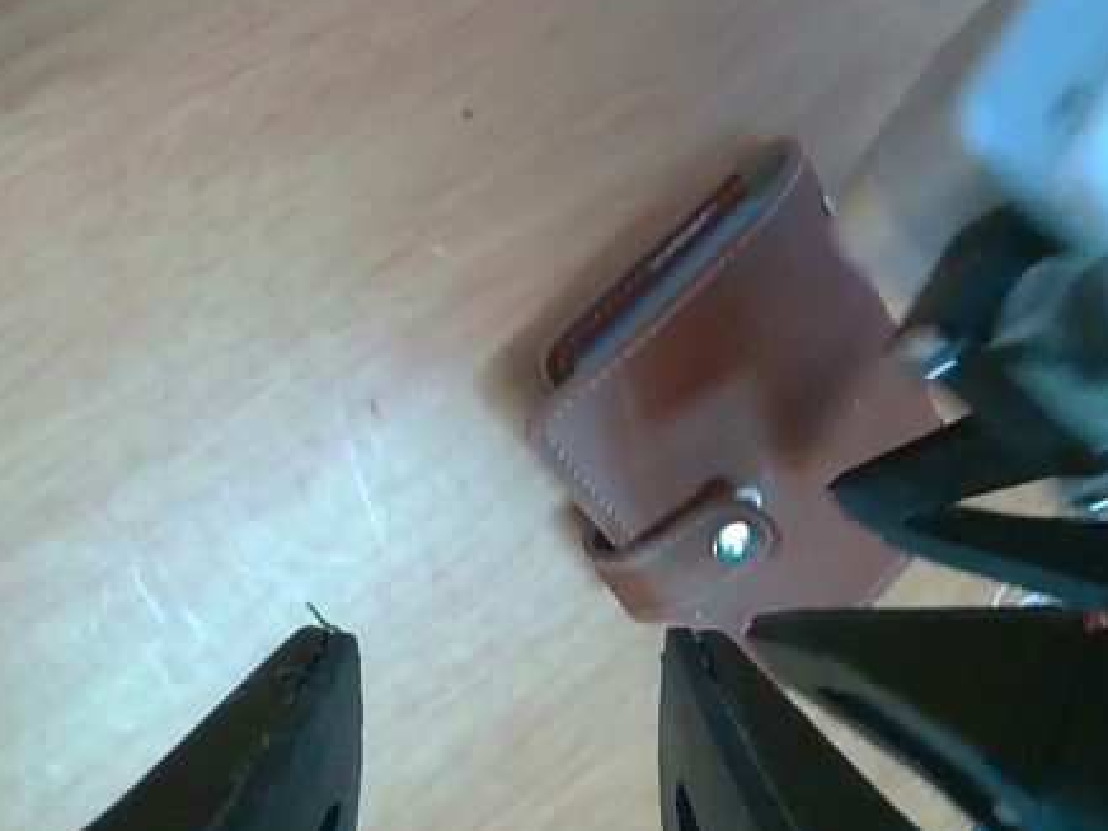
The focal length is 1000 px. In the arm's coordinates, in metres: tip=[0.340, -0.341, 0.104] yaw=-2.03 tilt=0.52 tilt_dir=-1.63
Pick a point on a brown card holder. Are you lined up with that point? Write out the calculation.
Brown card holder: at (725, 377)
Where the gripper would land: (270, 403)
Error right in the image ≈ 0.088 m
Error up in the image ≈ -0.002 m
Image right, in the arm's axes = (cos(yaw), sin(yaw)) = (cos(-2.03), sin(-2.03)) = (-0.443, -0.896)
Image up, in the arm's axes = (-sin(yaw), cos(yaw)) = (0.896, -0.443)
Move = error right * image right + error up * image up = 0.088 * (-0.443, -0.896) + (-0.002) * (0.896, -0.443) = (-0.041, -0.078) m
Target = tip + move = (0.340, -0.341) + (-0.041, -0.078) = (0.299, -0.419) m
Distance to move = sqrt((-0.041)^2 + (-0.078)^2) = 0.088 m
Lined up (within 0.02 m)? 0.088 >= 0.02, so no
